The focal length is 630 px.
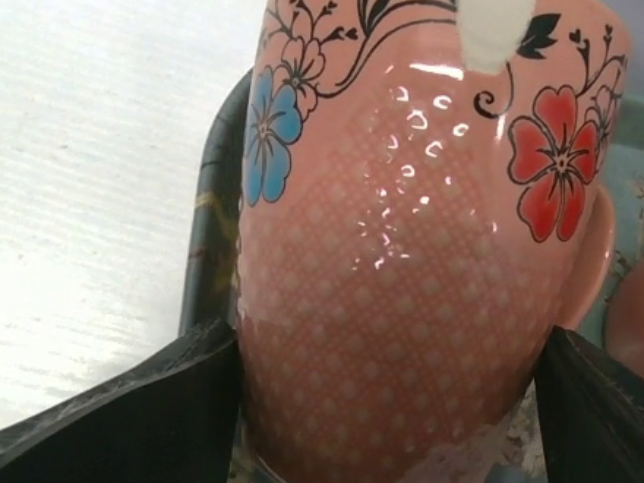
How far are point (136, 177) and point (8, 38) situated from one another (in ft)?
0.161

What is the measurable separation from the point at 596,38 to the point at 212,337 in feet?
0.307

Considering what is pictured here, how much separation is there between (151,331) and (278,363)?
2.54 inches

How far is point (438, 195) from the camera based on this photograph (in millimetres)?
103

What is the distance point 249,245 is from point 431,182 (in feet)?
0.124

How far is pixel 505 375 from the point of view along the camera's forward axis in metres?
0.115

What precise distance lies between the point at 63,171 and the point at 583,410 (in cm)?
14.1

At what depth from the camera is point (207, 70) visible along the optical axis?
187 mm

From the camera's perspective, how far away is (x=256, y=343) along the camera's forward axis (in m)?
0.122

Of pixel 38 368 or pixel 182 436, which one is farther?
pixel 38 368

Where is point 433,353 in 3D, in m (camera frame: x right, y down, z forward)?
(0.020, 0.020, 0.110)

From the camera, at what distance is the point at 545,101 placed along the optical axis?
102 millimetres

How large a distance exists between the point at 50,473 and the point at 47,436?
15 millimetres

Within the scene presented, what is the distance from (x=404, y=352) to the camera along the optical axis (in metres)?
0.110

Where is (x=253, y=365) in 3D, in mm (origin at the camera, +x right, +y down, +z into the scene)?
(-13, 24, 125)

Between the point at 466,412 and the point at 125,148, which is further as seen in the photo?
the point at 125,148

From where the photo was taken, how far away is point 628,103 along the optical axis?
196mm

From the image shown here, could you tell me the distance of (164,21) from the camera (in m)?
0.187

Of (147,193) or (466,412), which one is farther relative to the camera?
(147,193)

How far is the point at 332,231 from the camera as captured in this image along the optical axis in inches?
4.24

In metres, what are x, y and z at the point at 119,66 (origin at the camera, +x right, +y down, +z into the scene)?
(-0.055, -0.048, 0.183)
